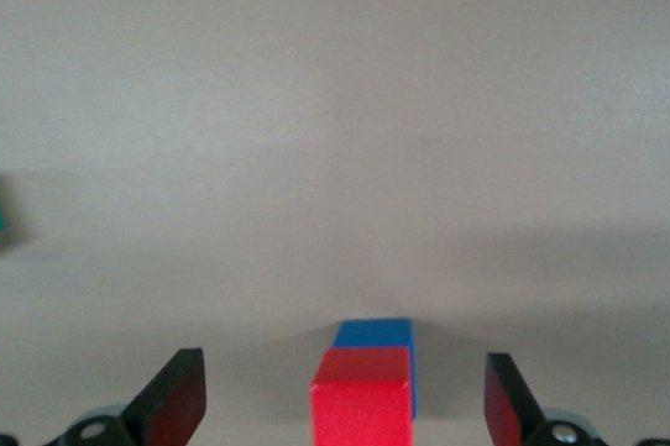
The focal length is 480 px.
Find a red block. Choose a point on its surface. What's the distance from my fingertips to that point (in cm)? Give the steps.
Where the fingertips would meet: at (349, 363), depth ≈ 16.4 cm
Red block: at (360, 391), depth ≈ 22.5 cm
Ahead = object depth - fingertip depth = 22.5 - 16.4 = 6.1 cm
Right of the fingertips ≈ 0.1 cm
Down from the fingertips ≈ 3.5 cm
Total distance = sqrt(ahead^2 + right^2 + down^2) = sqrt(6.1^2 + 0.1^2 + 3.5^2) = 7.0 cm
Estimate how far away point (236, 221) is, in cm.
32.8
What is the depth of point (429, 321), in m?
0.325
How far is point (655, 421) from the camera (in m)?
0.320
